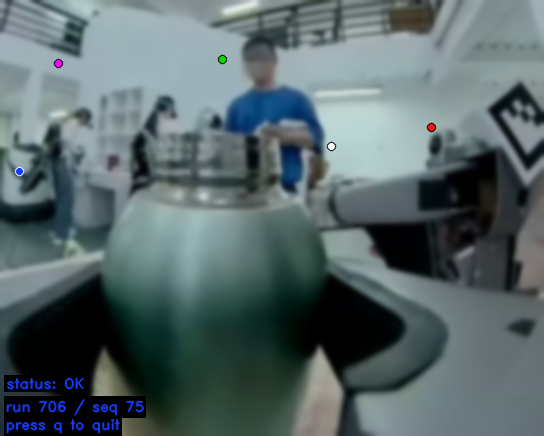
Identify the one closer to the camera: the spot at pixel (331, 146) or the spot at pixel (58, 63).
spot at pixel (58, 63)
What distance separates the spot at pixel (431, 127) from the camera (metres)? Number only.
4.30
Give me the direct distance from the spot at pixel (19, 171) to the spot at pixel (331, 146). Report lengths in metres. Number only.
5.20
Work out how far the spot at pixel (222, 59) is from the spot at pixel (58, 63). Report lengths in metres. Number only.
3.15
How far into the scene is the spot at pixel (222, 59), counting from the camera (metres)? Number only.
2.40
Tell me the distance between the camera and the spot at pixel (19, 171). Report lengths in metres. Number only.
2.24
